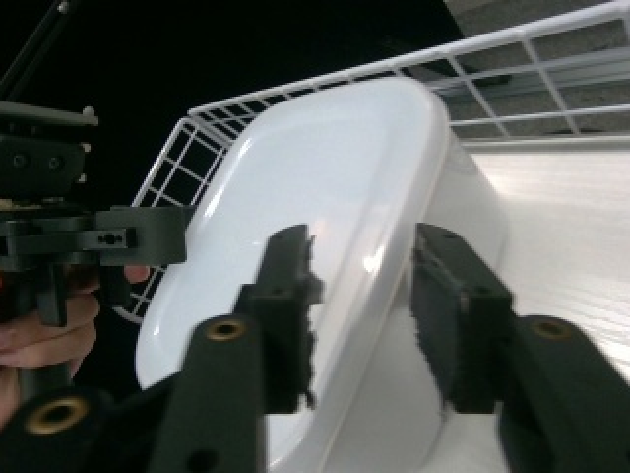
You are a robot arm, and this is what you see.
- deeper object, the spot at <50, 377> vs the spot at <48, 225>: the spot at <50, 377>
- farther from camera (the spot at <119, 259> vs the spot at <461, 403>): the spot at <119, 259>
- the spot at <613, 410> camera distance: 5.1 centimetres
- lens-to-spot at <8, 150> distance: 19.8 centimetres
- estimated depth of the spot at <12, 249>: 17.4 centimetres
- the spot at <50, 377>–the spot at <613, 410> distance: 24.5 centimetres
